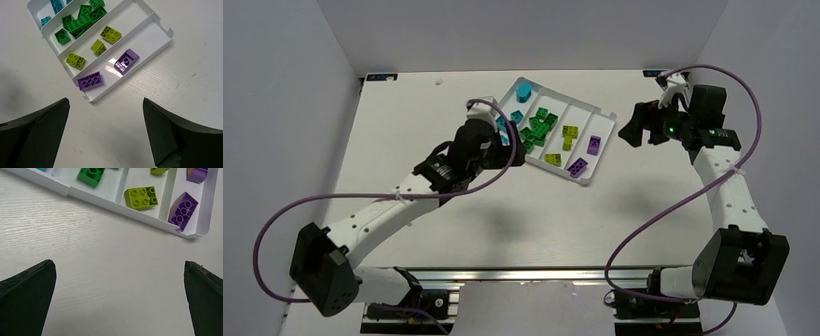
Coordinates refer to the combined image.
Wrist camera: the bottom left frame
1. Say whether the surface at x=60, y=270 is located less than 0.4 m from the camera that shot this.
Yes
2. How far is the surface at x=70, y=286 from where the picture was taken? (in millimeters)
337 mm, roughly.
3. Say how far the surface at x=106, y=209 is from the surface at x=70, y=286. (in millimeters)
Roughly 127 mm.
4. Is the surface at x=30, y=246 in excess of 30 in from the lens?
No
